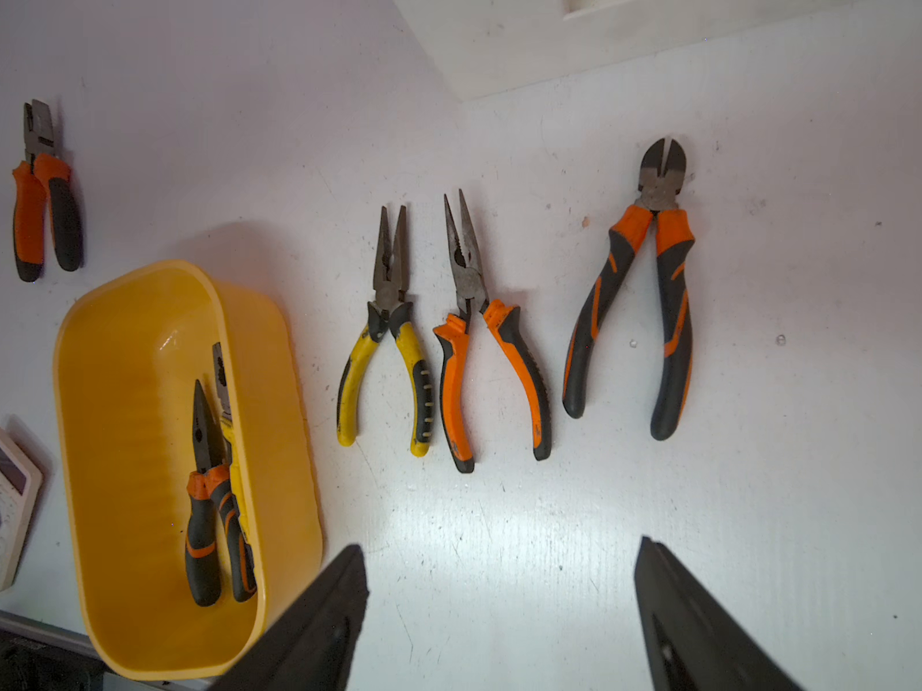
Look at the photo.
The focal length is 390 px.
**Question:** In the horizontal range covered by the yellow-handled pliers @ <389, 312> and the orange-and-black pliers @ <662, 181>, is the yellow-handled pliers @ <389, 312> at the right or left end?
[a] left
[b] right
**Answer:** a

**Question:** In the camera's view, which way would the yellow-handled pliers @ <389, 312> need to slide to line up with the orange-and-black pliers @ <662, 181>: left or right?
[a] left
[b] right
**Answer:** b

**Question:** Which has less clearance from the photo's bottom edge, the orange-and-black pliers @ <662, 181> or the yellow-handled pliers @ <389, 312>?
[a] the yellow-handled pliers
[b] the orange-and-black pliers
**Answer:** a

